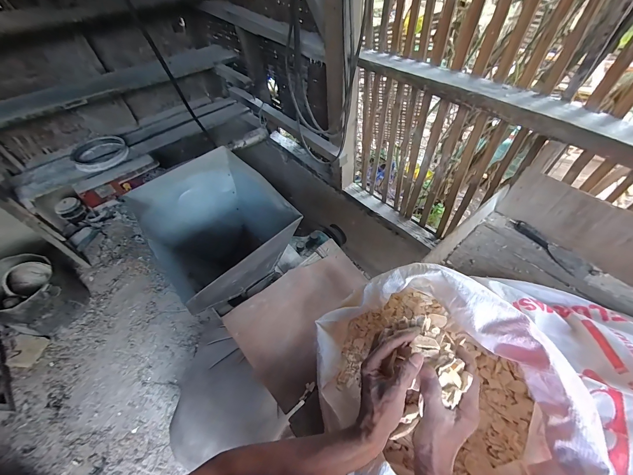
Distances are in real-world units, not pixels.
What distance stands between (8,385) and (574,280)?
86.26 inches

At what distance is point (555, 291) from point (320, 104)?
1.158m

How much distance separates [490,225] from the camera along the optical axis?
784 millimetres

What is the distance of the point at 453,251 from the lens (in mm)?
735

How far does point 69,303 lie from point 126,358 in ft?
1.341

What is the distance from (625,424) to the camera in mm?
385

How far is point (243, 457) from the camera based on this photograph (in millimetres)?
346

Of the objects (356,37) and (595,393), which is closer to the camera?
(595,393)

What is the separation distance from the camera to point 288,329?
0.562 meters

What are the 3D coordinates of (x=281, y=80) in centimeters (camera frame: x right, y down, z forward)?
(-18.1, -80.6, 140.7)

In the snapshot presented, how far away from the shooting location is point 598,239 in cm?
65.3

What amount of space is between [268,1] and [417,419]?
4.786 ft

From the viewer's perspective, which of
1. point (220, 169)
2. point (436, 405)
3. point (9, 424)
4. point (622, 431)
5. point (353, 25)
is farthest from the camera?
point (9, 424)

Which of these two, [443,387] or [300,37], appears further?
[300,37]

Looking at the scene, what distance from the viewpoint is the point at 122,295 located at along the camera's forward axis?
1570mm

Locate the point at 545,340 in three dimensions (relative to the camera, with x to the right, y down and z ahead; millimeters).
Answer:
(295, 132, 352)

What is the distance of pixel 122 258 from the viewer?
168.7cm

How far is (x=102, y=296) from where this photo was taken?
154.0 centimetres

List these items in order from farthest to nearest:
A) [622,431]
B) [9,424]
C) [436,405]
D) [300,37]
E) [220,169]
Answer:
1. [9,424]
2. [300,37]
3. [220,169]
4. [622,431]
5. [436,405]

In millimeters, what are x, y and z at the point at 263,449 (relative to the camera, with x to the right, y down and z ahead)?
(-69, 275, 354)

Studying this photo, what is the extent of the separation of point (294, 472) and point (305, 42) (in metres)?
1.183

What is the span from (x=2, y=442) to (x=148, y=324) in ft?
2.003

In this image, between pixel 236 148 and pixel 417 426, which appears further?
pixel 236 148
